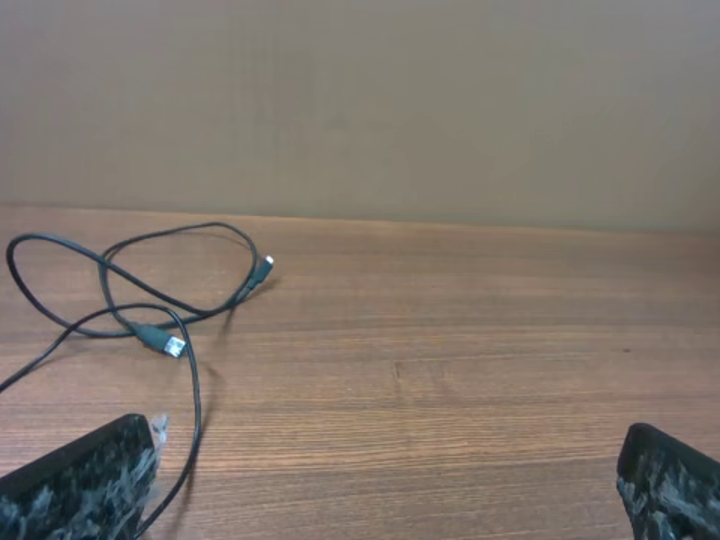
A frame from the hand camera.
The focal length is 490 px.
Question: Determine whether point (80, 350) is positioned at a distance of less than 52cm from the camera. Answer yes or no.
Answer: yes

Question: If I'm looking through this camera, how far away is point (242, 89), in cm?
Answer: 55.4cm

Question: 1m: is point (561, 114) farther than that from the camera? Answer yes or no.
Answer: no

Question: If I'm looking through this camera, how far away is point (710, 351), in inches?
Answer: 17.0in

